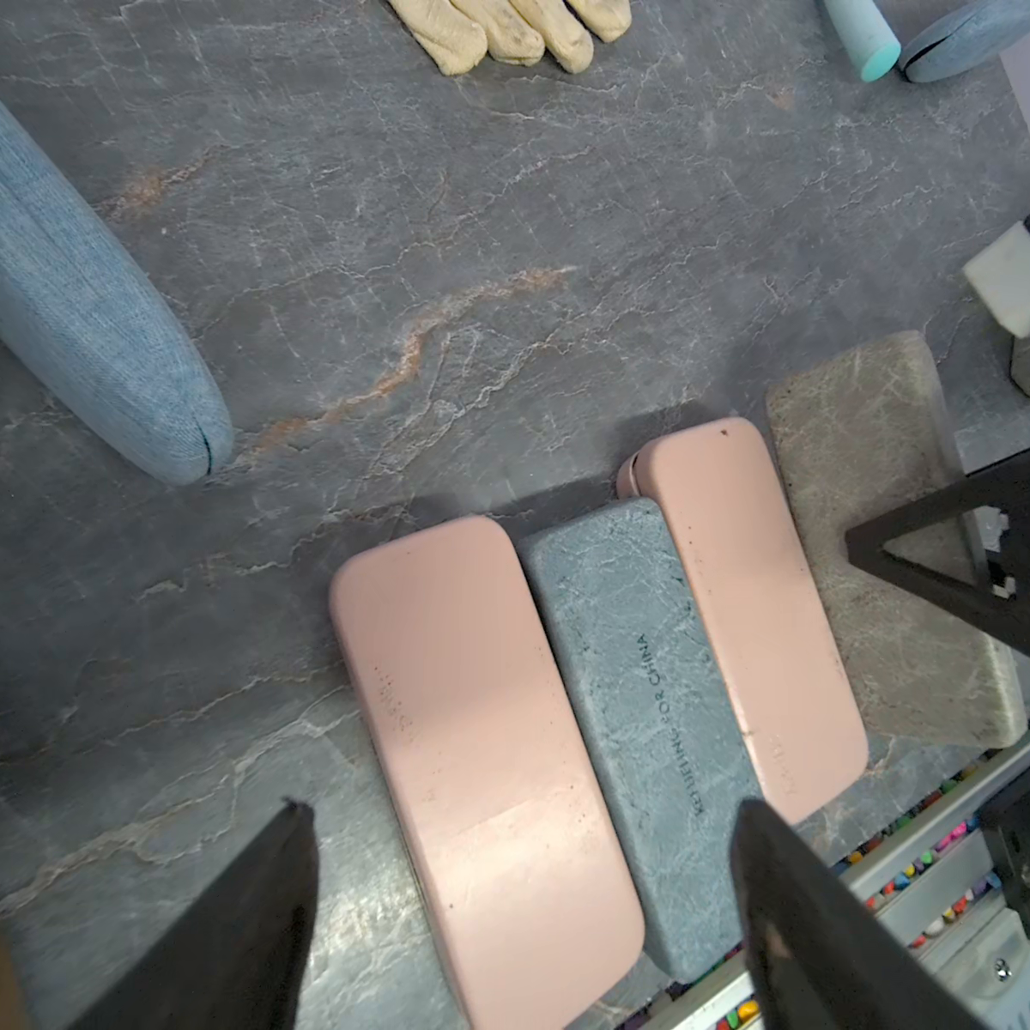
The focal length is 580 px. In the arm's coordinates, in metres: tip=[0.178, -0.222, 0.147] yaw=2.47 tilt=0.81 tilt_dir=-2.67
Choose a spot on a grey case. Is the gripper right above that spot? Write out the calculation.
Grey case: at (605, 570)
Spot straight below the gripper: (386, 751)
Error right in the image ≈ 0.080 m
Error up in the image ≈ 0.058 m
Image right, in the arm's axes = (cos(yaw), sin(yaw)) = (cos(2.47), sin(2.47)) = (-0.783, 0.622)
Image up, in the arm's axes = (-sin(yaw), cos(yaw)) = (-0.622, -0.783)
Move = error right * image right + error up * image up = 0.080 * (-0.783, 0.622) + 0.058 * (-0.622, -0.783) = (-0.099, 0.004) m
Target = tip + move = (0.178, -0.222) + (-0.099, 0.004) = (0.079, -0.218) m
Distance to move = sqrt((-0.099)^2 + 0.004^2) = 0.099 m
Lined up (within 0.02 m)? 0.099 >= 0.02, so no
